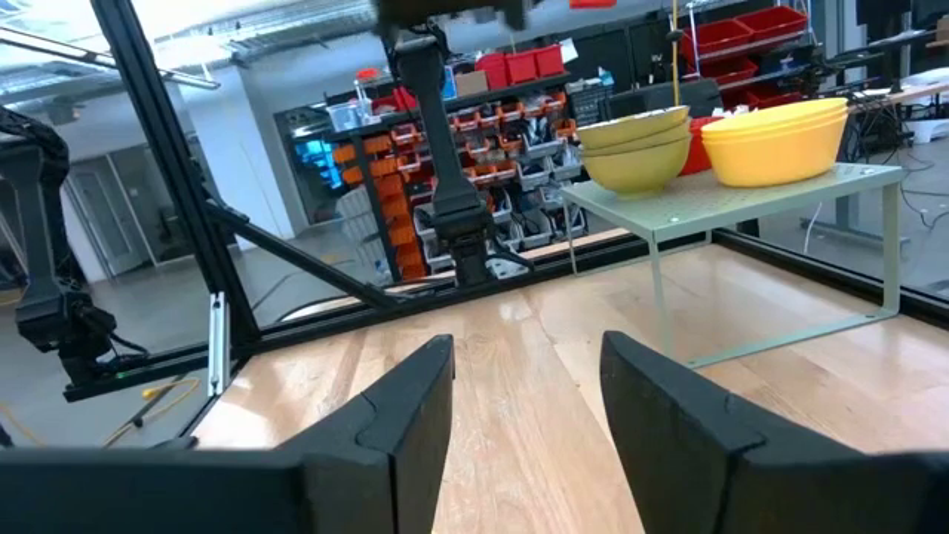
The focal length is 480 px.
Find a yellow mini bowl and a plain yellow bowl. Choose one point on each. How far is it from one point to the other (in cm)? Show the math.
Yellow mini bowl: pixel (789, 113), depth ≈ 40.1 cm
Plain yellow bowl: pixel (630, 172), depth ≈ 48.6 cm
Difference in the image plane ≈ 11.3 cm
Depth difference = 48.6 − 40.1 = 8.5 cm
Straight-line distance = √(difference in the image plane² + depth difference²) = √(11.3² + 8.5²) = 14.1 cm
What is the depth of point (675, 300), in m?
0.569
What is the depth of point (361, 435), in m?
0.061
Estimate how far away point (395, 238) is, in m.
2.718
